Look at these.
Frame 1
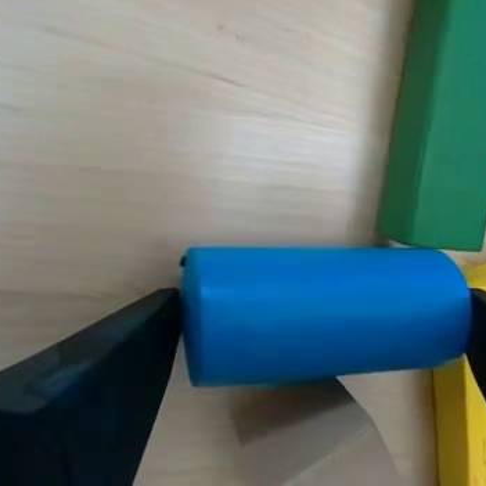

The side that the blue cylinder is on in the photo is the right.
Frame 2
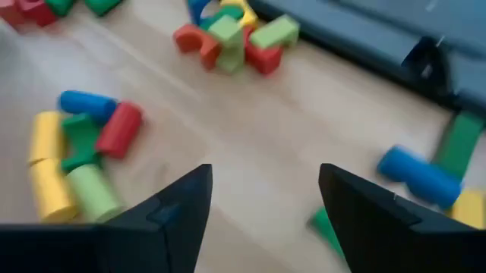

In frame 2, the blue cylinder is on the right.
